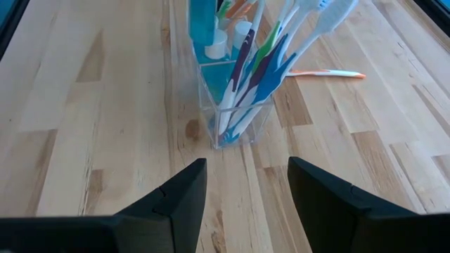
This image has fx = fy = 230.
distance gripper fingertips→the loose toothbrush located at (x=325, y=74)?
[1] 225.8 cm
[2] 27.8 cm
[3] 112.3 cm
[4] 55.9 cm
[2]

